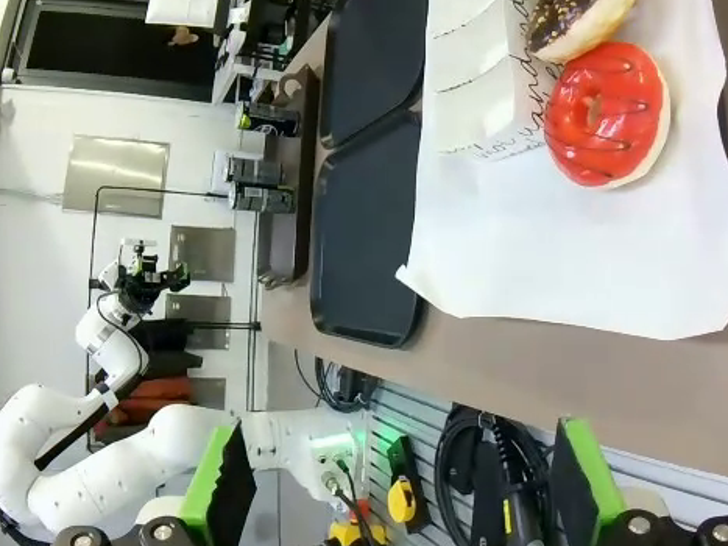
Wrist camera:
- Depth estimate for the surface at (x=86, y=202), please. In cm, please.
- 399 centimetres
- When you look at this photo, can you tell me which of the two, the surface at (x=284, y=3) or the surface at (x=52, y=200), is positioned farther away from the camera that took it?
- The surface at (x=52, y=200)
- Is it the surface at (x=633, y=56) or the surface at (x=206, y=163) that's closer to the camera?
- The surface at (x=633, y=56)
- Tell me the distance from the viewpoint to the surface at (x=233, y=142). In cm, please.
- 440 centimetres
